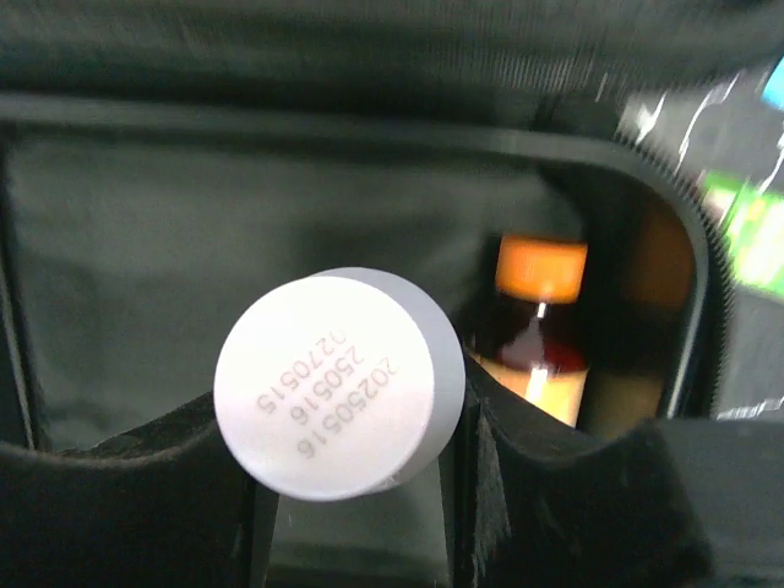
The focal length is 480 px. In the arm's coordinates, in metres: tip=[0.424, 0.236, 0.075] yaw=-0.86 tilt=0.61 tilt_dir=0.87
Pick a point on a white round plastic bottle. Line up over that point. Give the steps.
White round plastic bottle: pixel (341, 373)
Going straight down, the gripper lands at: (383, 304)
Error right in the picture ≈ 0.005 m, ignoring height (the point only appears left of the landing spot because of the viewpoint)
Error up in the picture ≈ 0.025 m, ignoring height (the point only appears below the landing spot because of the viewpoint)
Picture right, in the arm's axes = (cos(yaw), sin(yaw)) = (cos(-0.86), sin(-0.86)) = (0.652, -0.758)
Picture up, in the arm's axes = (-sin(yaw), cos(yaw)) = (0.758, 0.652)
Move = error right × picture right + error up × picture up = 0.005 × (0.652, -0.758) + 0.025 × (0.758, 0.652) = (0.022, 0.013) m
New position = tip + move = (0.424, 0.236) + (0.022, 0.013) = (0.446, 0.249) m
Distance to move = √(0.022² + 0.013²) = 0.026 m
Lined up before moving (within 0.02 m)? 0.026 ≥ 0.02, so no
